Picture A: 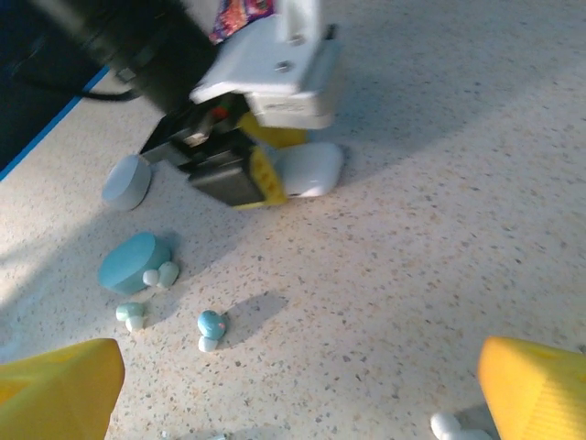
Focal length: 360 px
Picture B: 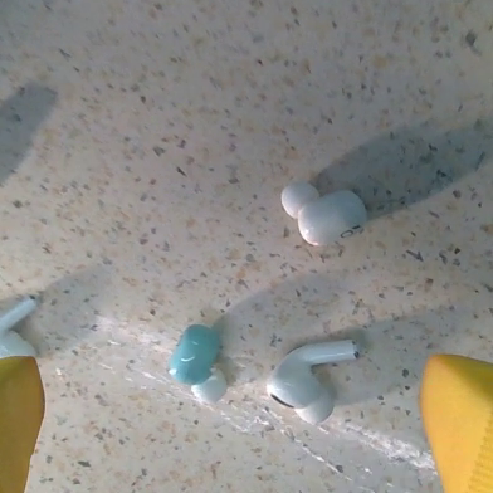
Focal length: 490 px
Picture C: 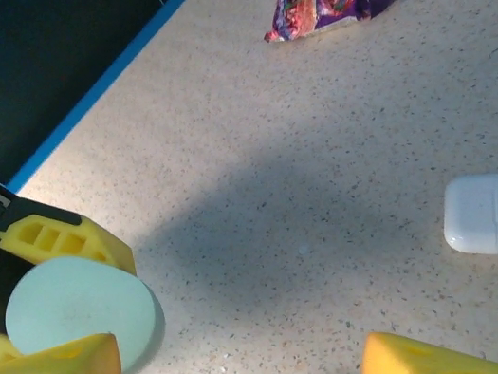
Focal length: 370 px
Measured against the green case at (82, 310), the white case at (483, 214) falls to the right in the image.
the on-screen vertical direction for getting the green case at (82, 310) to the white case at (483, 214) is up
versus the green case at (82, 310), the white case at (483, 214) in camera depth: farther
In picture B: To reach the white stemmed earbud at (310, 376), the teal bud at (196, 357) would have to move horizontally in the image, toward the right.
